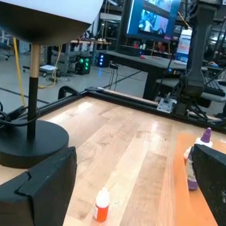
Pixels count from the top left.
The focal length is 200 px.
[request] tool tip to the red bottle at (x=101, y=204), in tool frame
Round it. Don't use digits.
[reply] Three centimetres left, fifteen centimetres down, twelve centimetres forward.
